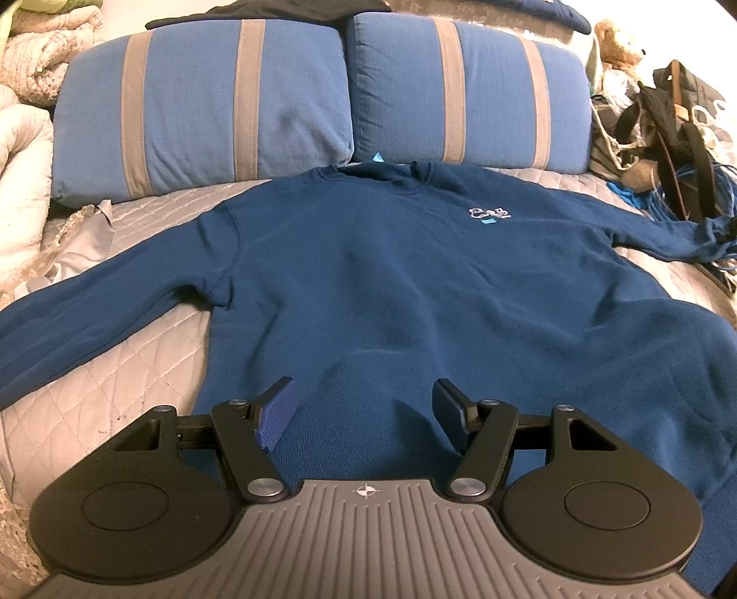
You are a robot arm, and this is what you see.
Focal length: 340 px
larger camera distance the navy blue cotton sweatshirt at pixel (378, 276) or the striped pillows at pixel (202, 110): The striped pillows
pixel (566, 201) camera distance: 466 millimeters
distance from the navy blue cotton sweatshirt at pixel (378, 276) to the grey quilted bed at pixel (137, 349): 214 millimeters
